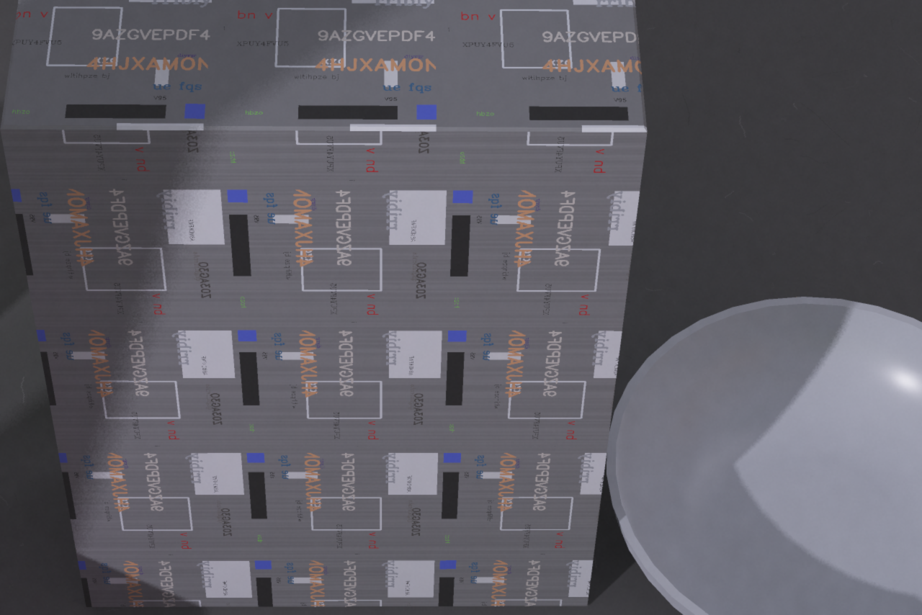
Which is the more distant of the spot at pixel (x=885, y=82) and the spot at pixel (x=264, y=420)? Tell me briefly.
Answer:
The spot at pixel (x=885, y=82) is more distant.
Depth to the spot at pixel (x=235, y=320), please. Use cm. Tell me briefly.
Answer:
About 65.8 cm.
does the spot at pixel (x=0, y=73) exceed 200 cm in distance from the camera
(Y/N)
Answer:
N
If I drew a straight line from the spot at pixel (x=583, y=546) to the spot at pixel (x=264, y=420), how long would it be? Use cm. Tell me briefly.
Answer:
Approximately 11.8 cm.
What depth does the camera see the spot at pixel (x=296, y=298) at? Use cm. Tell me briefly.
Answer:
Its depth is about 65.1 cm.
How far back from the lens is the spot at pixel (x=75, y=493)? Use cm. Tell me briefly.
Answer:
Roughly 72.2 cm from the viewpoint.
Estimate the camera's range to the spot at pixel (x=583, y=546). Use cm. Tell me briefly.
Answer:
Depth: 74.9 cm.
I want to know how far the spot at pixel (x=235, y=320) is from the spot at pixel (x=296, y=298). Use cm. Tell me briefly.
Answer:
roughly 2.0 cm
